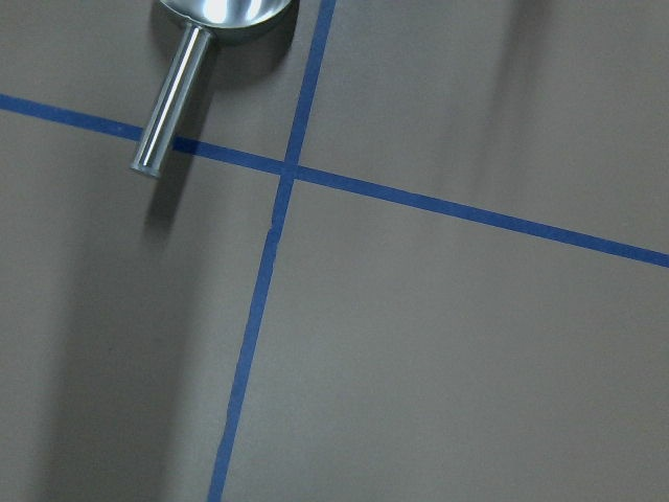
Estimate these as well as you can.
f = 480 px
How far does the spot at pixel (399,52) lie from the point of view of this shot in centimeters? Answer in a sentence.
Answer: Measured from the camera, the spot at pixel (399,52) is 35.0cm away.
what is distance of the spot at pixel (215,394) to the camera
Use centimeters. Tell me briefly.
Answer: The camera depth at the spot at pixel (215,394) is 34.7cm.
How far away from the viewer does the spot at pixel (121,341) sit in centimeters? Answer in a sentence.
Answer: The spot at pixel (121,341) appears at a camera distance of 33.8cm.
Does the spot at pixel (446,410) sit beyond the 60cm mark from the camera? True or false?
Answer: False.
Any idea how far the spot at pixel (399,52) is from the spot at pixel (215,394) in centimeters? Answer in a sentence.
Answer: The segment joining the spot at pixel (399,52) and the spot at pixel (215,394) has a length of 28.0cm.
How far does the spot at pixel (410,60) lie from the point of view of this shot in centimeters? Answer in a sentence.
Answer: From where the picture was taken, the spot at pixel (410,60) is about 35.1cm away.
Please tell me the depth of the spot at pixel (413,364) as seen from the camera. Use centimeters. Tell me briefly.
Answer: The spot at pixel (413,364) is at a depth of 36.2cm.
